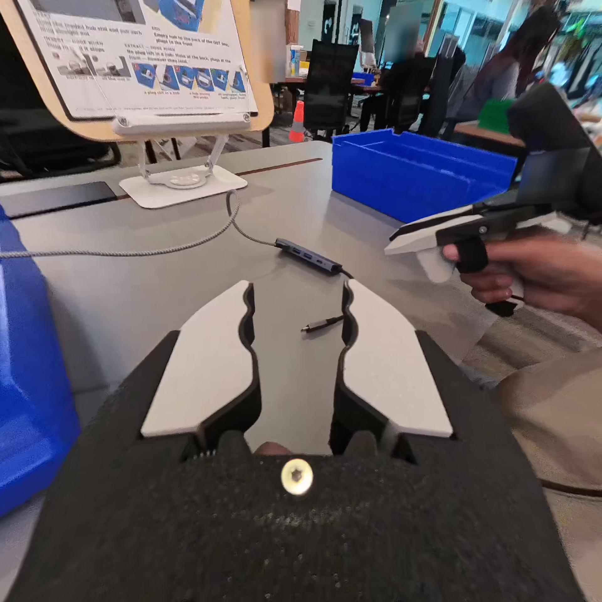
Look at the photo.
Need the farther of pixel (220, 82) and pixel (155, 398) from the camera.
=> pixel (220, 82)
What's the as-the-crow-flies distance from pixel (178, 72) to pixel (155, 398)? Give it in centimetres.
=> 51.8 cm
Pixel (93, 4) to pixel (395, 95), how far? Give it in centimetres.
=> 376.4 cm
